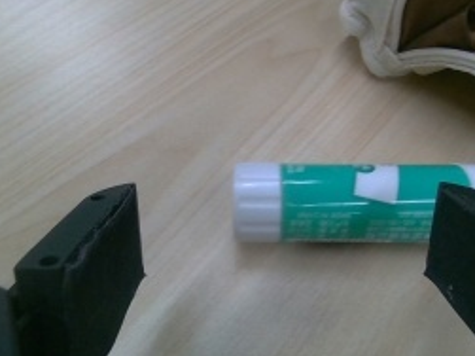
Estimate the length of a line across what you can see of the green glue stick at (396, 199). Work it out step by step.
Actual size: about 2.4 cm
Edges: (396, 165), (396, 241)
Size in the image = 241 - 165 = 76 px
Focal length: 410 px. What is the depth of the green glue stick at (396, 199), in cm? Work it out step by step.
Distance = focal length * actual size / size in the image = 410 * 2.4 / 76 = 12.9 cm
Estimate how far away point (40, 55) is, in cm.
19.2
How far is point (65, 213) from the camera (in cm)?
14.9
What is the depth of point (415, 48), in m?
0.158
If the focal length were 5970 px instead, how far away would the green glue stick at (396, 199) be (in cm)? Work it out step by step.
Distance = focal length * actual size / size in the image = 5970 * 2.4 / 76 = 188.5 cm
